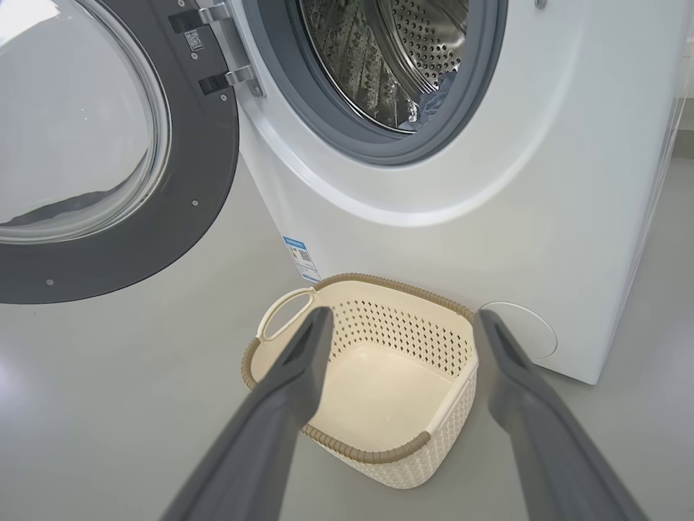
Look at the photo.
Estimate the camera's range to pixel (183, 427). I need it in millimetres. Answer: 576
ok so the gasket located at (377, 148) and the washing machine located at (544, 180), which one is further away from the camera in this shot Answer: gasket
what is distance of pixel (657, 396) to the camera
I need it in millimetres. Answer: 381
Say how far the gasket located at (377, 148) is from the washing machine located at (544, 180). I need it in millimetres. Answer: 199
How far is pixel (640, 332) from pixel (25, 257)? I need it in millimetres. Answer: 779
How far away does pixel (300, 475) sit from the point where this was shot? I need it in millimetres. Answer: 455
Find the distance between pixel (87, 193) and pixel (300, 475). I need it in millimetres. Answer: 420
